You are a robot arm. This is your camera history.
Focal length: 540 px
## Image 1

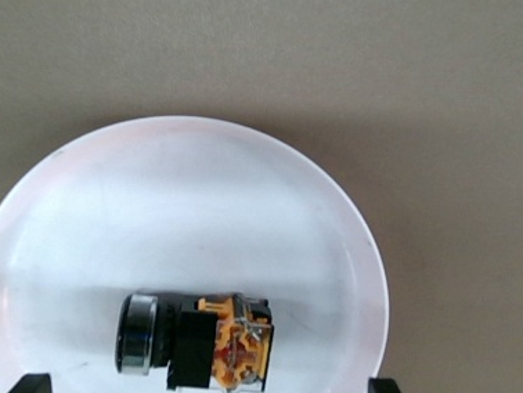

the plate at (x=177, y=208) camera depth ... 9.5 in
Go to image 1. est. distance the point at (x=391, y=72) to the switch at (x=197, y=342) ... 5.6 in
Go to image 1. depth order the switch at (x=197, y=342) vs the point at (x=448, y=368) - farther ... the point at (x=448, y=368)
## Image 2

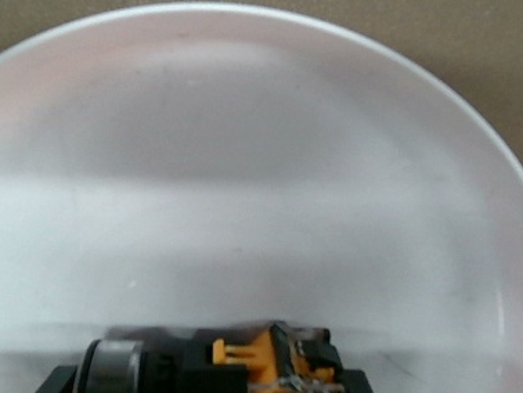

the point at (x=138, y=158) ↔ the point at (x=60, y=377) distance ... 2.5 in
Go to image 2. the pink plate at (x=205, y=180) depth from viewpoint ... 5.5 in
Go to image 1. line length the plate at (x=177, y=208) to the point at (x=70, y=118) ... 2.4 in
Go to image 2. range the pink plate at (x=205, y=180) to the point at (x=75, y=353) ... 2.5 in
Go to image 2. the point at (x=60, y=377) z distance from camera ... 5.6 in
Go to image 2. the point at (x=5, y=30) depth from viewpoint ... 5.1 in
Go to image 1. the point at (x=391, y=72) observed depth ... 9.2 in
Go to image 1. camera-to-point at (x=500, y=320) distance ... 10.4 in
